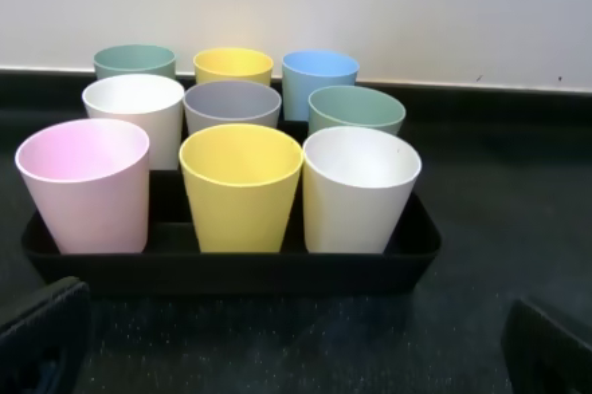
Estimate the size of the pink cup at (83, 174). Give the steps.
Physical span ~ 8.3 cm
Edge pixels: (83, 119), (83, 252)
Span in the image = 252 - 119 = 133 px
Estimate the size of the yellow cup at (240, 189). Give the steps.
Physical span ~ 8.3 cm
Edge pixels: (240, 123), (240, 251)
Span in the image = 251 - 123 = 128 px
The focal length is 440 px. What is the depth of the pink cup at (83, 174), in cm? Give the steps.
Depth = focal length * physical span / span in the image = 440 * 8.3 / 133 = 27.5 cm
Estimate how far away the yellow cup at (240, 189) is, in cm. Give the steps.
Depth = focal length * physical span / span in the image = 440 * 8.3 / 128 = 28.5 cm
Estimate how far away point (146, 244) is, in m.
0.32
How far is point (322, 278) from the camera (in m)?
0.28
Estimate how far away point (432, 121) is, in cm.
51.5
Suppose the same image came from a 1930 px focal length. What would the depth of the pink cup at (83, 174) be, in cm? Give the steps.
Depth = focal length * physical span / span in the image = 1930 * 8.3 / 133 = 120.4 cm
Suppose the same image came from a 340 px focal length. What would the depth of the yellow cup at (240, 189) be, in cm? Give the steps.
Depth = focal length * physical span / span in the image = 340 * 8.3 / 128 = 22.0 cm
